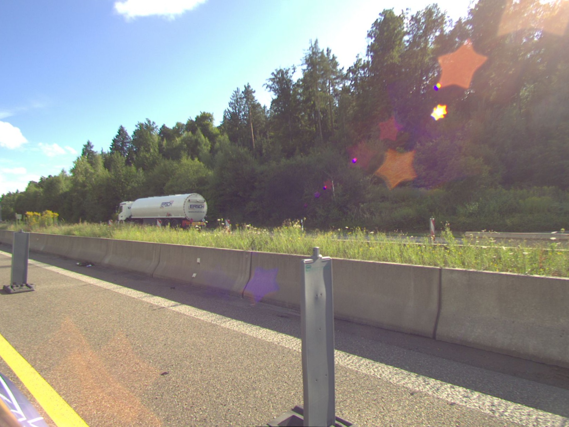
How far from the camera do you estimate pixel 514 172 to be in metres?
37.5

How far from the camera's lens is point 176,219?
29.9m

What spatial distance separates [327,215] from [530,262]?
27997 millimetres

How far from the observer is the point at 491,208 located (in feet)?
78.8

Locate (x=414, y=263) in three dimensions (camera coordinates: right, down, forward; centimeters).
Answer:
(189, 70, 512)

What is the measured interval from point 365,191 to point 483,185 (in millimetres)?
9441

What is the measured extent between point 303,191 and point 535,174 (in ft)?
75.7

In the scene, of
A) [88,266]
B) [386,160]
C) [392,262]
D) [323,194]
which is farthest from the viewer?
[386,160]

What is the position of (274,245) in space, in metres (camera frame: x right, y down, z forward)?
(-0.20, 0.61, 7.02)

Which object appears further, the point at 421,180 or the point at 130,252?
the point at 421,180

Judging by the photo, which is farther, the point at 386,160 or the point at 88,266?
the point at 386,160

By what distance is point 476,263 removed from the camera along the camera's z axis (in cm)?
464

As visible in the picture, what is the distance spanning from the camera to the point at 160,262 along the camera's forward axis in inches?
352

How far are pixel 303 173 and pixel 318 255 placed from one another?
102 feet

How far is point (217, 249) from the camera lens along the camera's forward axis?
741 cm

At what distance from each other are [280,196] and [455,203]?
17412 millimetres

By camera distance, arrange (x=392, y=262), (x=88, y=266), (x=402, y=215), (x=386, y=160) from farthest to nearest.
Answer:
1. (x=386, y=160)
2. (x=402, y=215)
3. (x=88, y=266)
4. (x=392, y=262)

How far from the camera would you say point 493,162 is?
33.2 meters

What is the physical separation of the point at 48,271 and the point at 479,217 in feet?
80.3

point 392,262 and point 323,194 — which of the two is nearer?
point 392,262

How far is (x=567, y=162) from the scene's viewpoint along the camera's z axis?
1146 inches

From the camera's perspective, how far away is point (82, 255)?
41.6 ft

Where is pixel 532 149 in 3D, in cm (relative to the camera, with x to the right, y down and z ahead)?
(2552, -632, 3614)
